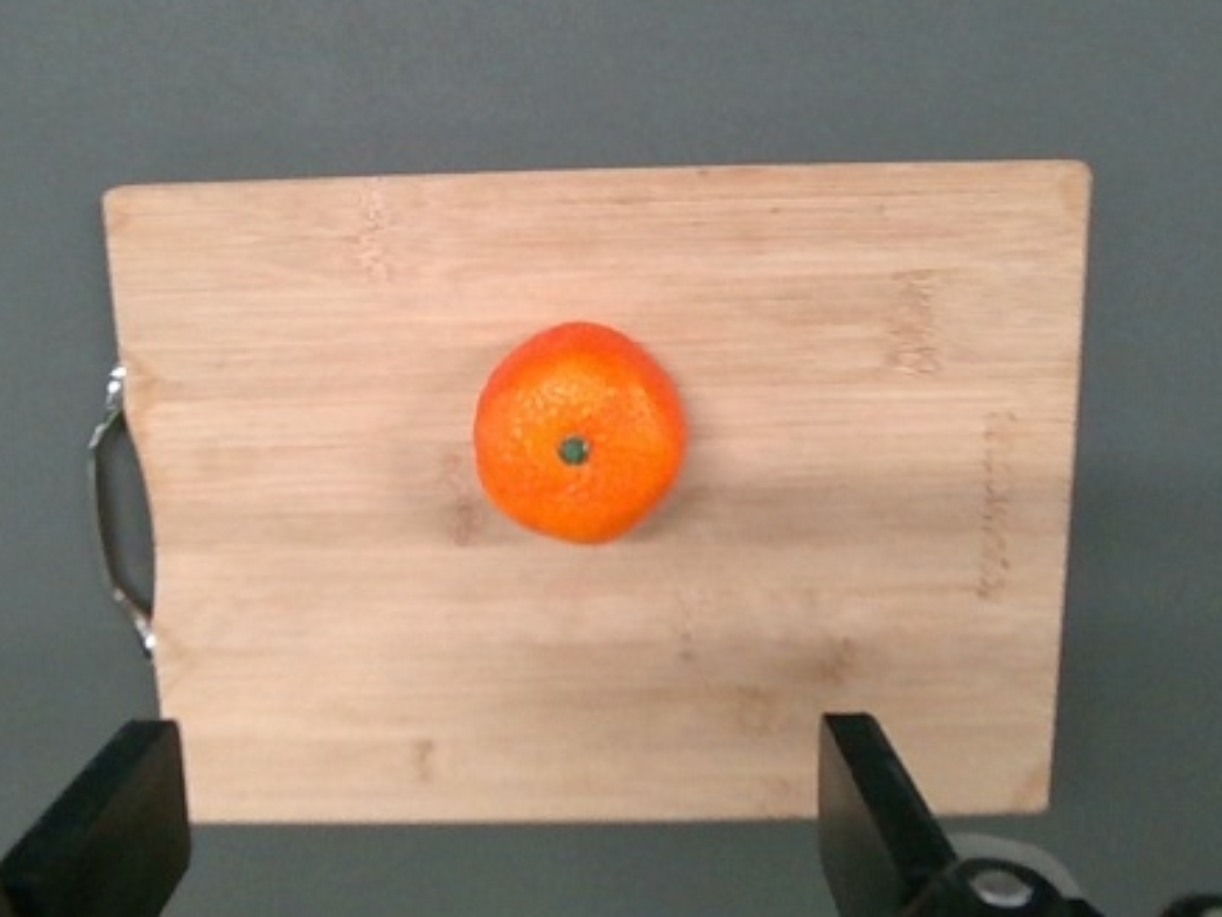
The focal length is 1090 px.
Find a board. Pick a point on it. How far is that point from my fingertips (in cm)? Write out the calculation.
Where the fingertips would meet: at (506, 787), depth ≈ 16.4 cm
Board: at (343, 590), depth ≈ 39.1 cm
Ahead = object depth - fingertip depth = 39.1 - 16.4 = 22.7 cm
Right of the fingertips ≈ -7.3 cm
Down from the fingertips ≈ 1.5 cm
Distance = √(ahead² + right² + down²) = √(22.7² + (-7.3)² + 1.5²) = 23.9 cm
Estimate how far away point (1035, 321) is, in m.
0.367
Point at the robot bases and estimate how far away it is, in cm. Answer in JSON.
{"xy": [85, 881], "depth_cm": 12.0}
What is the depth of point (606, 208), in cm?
36.3
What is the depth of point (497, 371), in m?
0.344
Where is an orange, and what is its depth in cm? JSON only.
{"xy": [578, 433], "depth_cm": 32.4}
